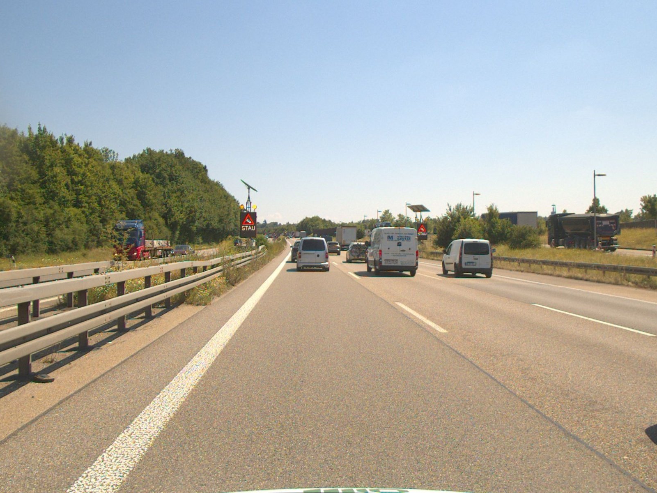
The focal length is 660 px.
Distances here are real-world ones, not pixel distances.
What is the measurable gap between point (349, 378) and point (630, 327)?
741 cm

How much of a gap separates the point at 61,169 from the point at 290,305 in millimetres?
69997

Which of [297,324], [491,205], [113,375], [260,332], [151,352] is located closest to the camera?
[113,375]

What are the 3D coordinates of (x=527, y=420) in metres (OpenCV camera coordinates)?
(1.76, 1.46, 5.90)

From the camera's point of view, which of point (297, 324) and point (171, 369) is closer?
point (171, 369)

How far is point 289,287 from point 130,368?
14.4 m

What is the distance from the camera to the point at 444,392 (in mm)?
6874

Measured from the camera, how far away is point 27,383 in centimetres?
709

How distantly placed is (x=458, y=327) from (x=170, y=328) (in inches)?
206

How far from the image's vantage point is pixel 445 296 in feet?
63.0

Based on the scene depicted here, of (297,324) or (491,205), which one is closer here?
(297,324)

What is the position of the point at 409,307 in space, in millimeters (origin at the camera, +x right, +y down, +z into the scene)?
(1929, 1397, 15920)

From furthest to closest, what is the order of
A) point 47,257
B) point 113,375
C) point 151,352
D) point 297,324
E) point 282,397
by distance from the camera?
point 47,257, point 297,324, point 151,352, point 113,375, point 282,397

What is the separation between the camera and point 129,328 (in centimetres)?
1131

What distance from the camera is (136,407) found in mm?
6134

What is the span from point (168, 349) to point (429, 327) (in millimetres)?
5084

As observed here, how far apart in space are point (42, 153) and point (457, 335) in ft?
228

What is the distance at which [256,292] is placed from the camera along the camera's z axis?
66.3ft

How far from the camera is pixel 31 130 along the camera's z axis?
230ft

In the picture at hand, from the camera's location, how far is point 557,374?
805 centimetres

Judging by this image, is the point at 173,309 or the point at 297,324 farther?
the point at 173,309

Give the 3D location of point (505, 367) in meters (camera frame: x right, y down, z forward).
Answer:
(2.24, 1.45, 8.39)

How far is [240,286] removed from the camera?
2316 cm
